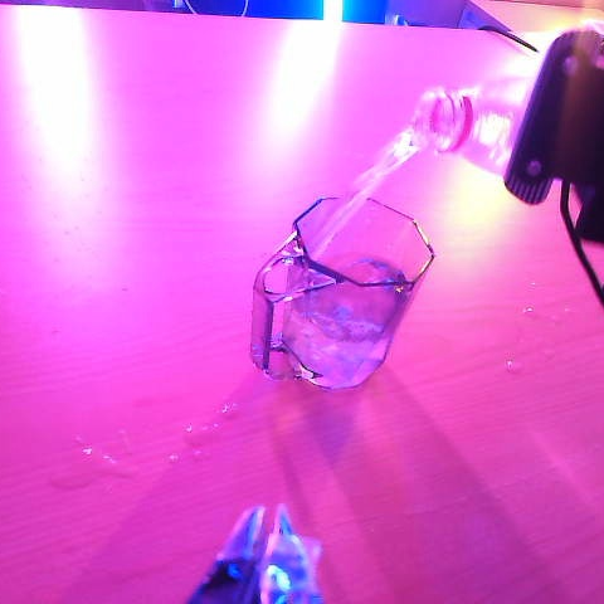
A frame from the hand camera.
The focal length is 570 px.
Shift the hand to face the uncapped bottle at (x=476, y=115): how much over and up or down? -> It needs 90 mm right and 17 mm up.
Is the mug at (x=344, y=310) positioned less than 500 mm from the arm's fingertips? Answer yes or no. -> Yes
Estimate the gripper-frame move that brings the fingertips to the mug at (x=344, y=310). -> Go 18 mm right, 74 mm down and 205 mm forward.
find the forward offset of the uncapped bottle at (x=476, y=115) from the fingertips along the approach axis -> Around 261 mm to go.
